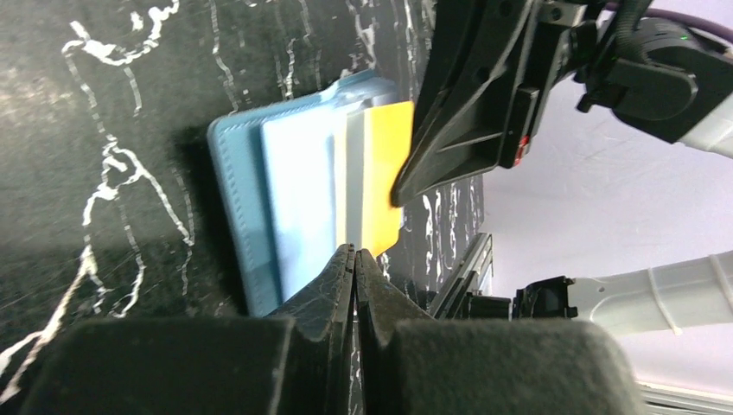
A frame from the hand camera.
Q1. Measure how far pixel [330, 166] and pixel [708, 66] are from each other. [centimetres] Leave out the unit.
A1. 25

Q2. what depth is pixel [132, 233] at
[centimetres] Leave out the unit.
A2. 11

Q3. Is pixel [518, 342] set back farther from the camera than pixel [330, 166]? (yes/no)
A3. no

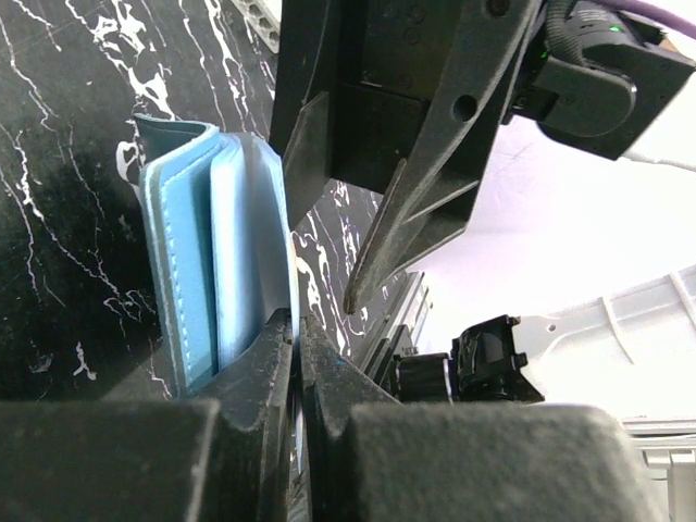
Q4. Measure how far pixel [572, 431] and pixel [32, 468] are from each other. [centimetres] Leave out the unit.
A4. 4

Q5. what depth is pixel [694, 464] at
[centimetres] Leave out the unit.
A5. 75

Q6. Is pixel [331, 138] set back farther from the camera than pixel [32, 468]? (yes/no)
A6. yes

